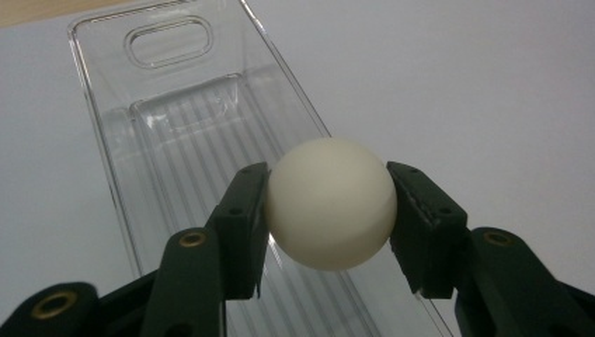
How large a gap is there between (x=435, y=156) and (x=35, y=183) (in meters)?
0.29

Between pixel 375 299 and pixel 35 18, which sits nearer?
pixel 375 299

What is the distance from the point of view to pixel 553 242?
21.5cm

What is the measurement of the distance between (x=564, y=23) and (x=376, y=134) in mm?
266

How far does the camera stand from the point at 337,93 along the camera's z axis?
0.838 ft

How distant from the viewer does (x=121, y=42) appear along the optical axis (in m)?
0.19

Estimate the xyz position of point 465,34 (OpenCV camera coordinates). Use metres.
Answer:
(0.166, -0.133, 0.300)

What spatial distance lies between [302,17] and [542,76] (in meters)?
0.23

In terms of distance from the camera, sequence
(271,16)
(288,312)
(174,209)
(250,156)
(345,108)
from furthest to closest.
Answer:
(271,16) → (345,108) → (250,156) → (174,209) → (288,312)

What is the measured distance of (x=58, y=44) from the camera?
0.830ft

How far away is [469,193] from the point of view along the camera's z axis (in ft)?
0.74

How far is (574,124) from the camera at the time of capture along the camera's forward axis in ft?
0.86

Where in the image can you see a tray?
[105, 132]

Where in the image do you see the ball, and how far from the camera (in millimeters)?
(330, 204), 71 millimeters

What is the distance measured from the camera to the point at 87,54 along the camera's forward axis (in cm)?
17.6

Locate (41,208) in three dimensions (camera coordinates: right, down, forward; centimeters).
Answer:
(-16.7, 2.6, 19.6)

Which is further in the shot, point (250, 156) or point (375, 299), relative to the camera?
point (250, 156)

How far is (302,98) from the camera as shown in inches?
9.85

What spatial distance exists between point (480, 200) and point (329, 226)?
0.657ft
